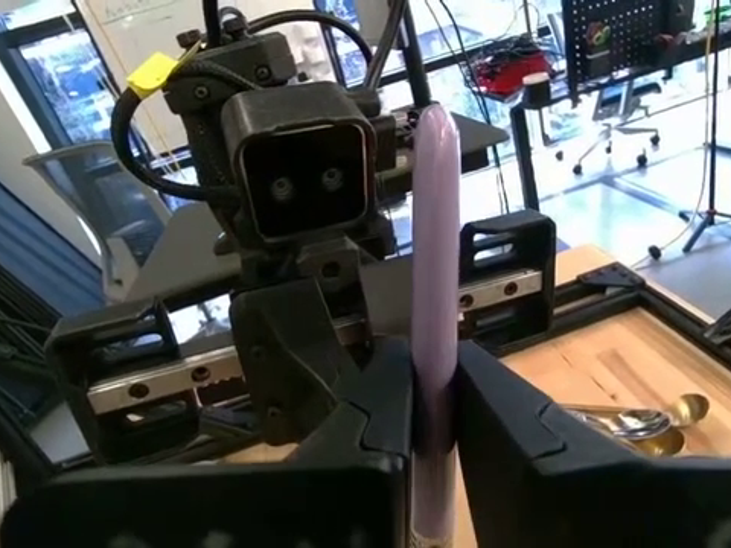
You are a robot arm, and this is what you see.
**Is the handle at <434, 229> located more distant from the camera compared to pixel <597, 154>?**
No

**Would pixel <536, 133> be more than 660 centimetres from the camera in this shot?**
No

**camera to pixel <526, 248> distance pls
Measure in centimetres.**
Roughly 20.0 centimetres from the viewpoint.

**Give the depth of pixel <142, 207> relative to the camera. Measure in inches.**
Roughly 82.3 inches.

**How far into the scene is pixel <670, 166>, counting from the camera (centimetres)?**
Its depth is about 288.3 centimetres.

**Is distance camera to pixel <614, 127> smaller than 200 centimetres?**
No

